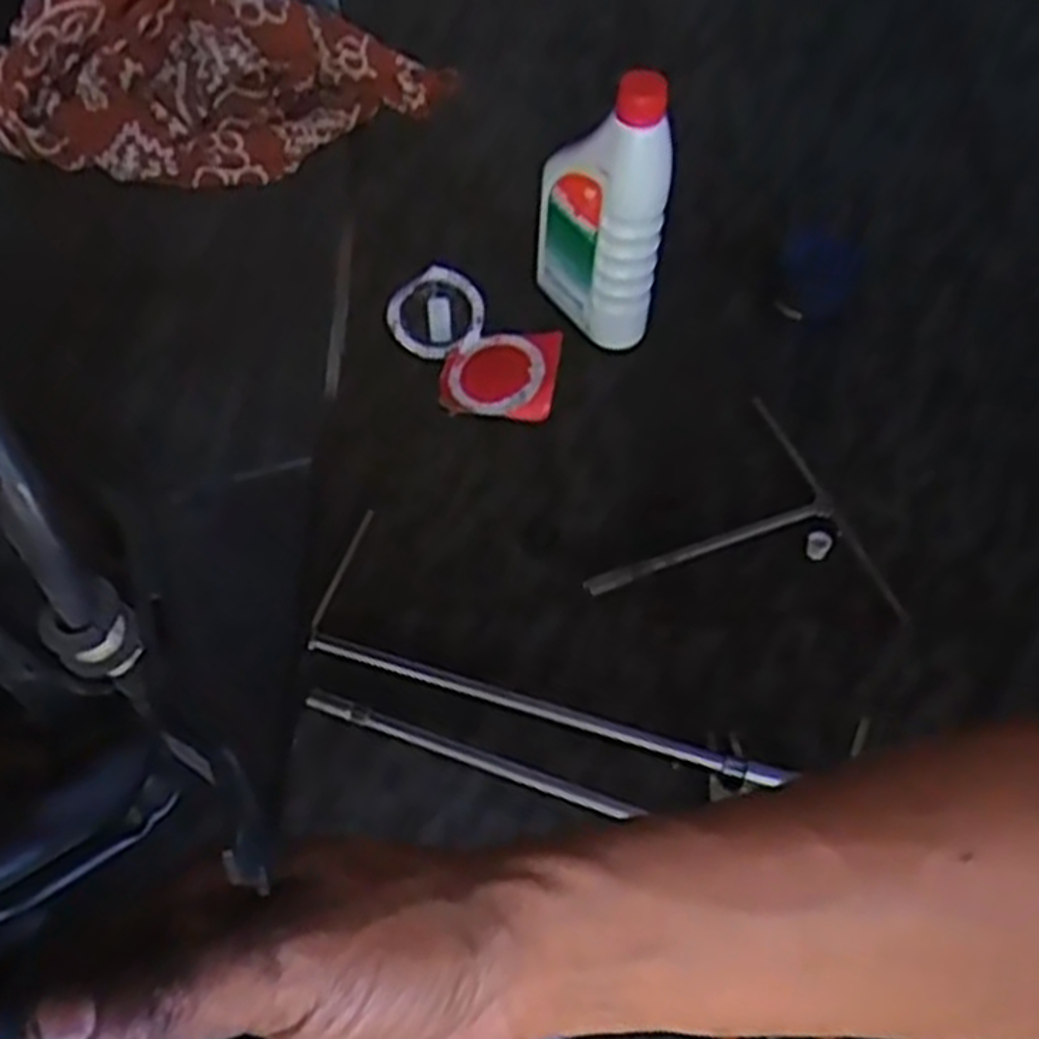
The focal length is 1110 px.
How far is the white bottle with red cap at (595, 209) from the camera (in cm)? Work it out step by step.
Edge pixels: (640, 68), (593, 343)
Real size ≈ 18.5 cm
Apparent size = √((640 − 593)² + (343 − 68)²) = 279 px
Distance = focal length × real size ÷ apparent size = 1110 × 18.5 ÷ 279 = 73.6 cm
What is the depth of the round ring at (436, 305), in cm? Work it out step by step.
Edge pixels: (396, 342), (475, 285)
Real size ≈ 7.0 cm
Apparent size = √((475 − 396)² + (342 − 285)²) = 97 px
Distance = focal length × real size ÷ apparent size = 1110 × 7.0 ÷ 97 = 80.1 cm
